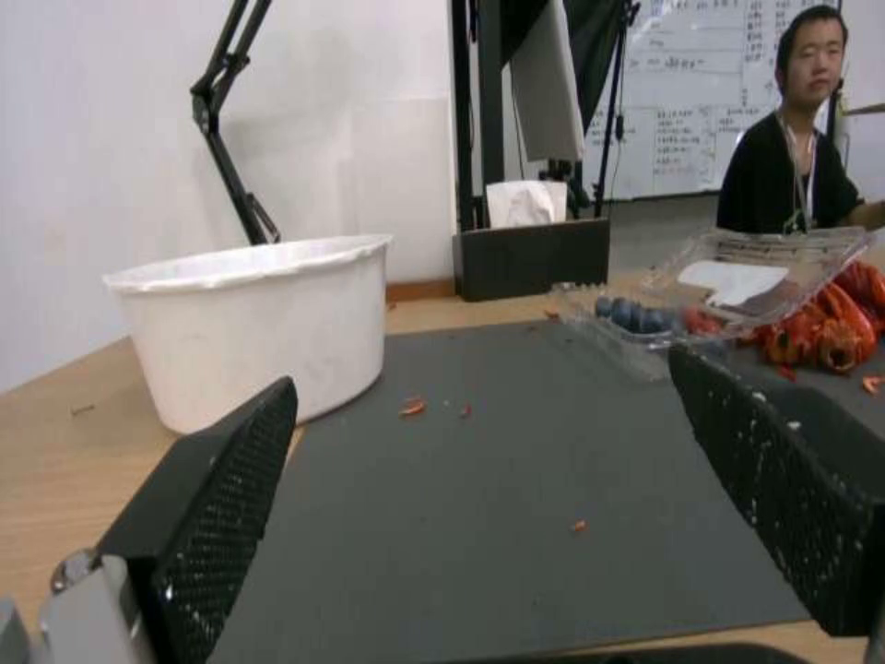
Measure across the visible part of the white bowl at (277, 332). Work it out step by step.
Physical span ≈ 17.9 cm
Opposite edges: (136, 349), (384, 321)
Span in the image = √((384 − 136)² + (349 − 321)²) = 250 px
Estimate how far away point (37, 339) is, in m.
0.725
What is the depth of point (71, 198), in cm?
69.4
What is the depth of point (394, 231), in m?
0.704
